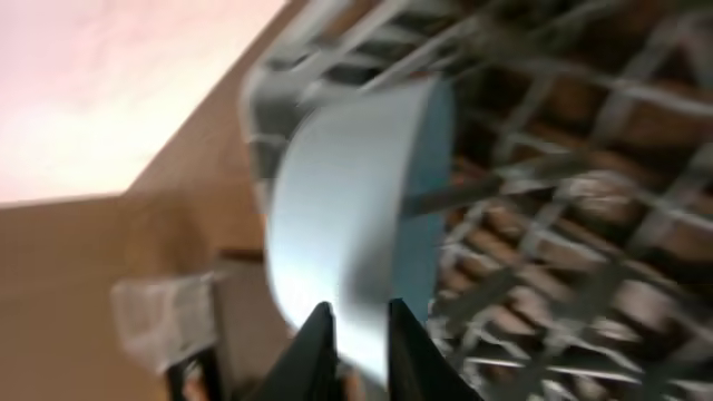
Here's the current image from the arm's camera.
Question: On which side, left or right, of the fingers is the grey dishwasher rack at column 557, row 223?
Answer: Right

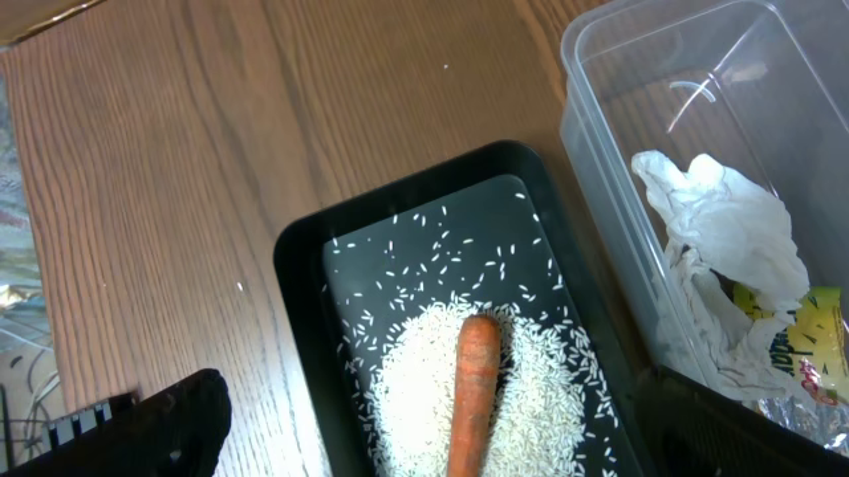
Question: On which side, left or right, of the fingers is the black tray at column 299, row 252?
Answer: Left

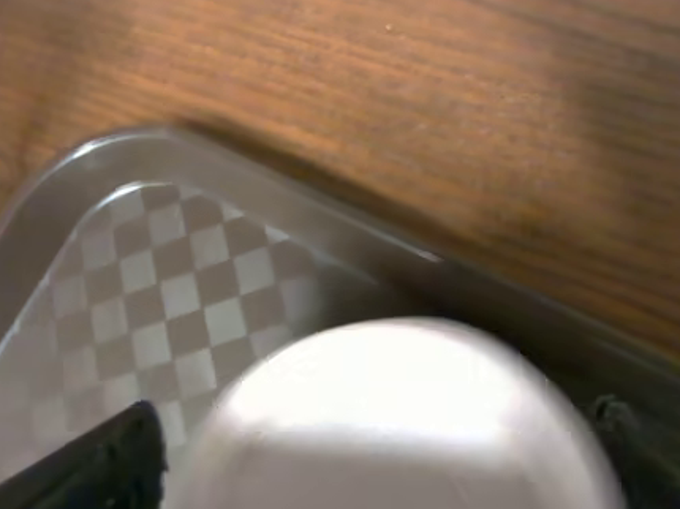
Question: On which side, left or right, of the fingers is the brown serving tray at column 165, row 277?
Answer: Left

